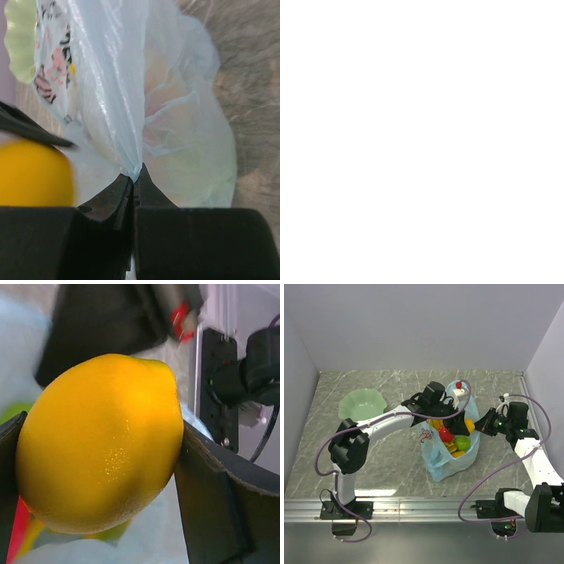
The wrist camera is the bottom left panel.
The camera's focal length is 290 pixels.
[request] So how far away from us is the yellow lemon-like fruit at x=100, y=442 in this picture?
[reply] That's 10.1 cm.
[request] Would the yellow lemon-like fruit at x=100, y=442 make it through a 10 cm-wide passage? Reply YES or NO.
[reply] YES
